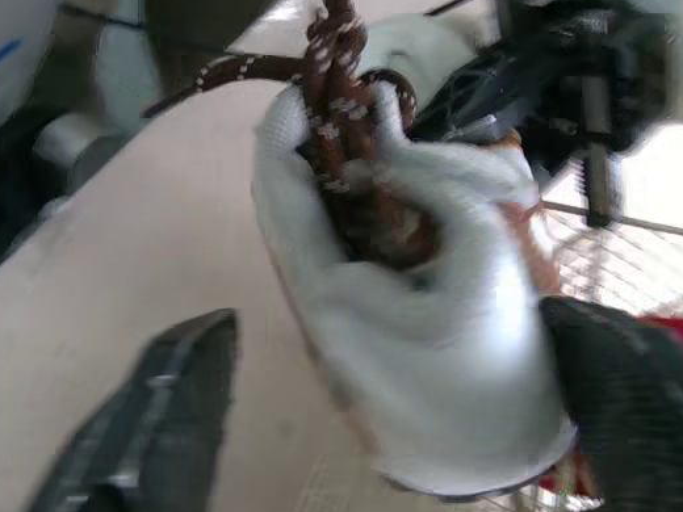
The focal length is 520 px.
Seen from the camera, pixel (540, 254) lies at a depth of eleven centimetres.
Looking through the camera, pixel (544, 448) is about nine centimetres away.
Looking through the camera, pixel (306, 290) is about ten centimetres away.
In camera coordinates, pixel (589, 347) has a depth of eight centimetres.
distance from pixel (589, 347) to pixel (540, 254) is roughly four centimetres
